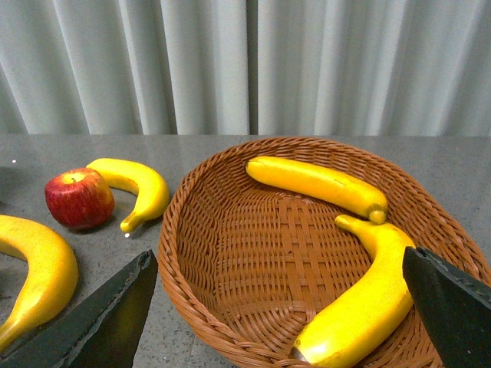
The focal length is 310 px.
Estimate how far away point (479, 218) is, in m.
0.39
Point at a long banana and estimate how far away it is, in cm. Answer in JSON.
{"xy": [360, 299], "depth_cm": 22.4}
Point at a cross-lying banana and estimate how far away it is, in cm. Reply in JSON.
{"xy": [314, 185], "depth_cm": 38.4}
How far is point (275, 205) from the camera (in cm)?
39.6
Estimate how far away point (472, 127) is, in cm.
65.5
